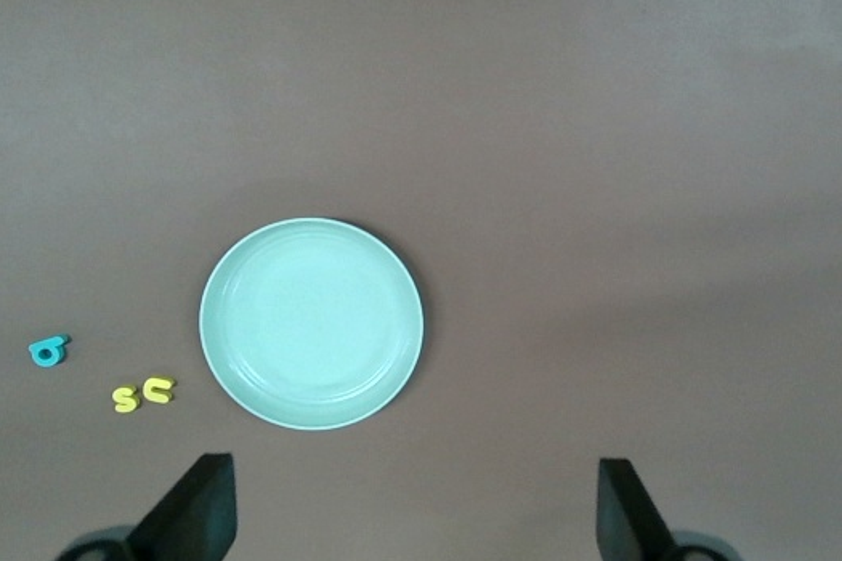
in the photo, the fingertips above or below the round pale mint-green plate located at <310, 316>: below
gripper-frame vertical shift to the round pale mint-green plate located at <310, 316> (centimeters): 5.4 down
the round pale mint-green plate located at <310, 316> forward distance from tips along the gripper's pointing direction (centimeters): 41.1
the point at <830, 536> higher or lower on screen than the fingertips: lower
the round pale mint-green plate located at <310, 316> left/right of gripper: left
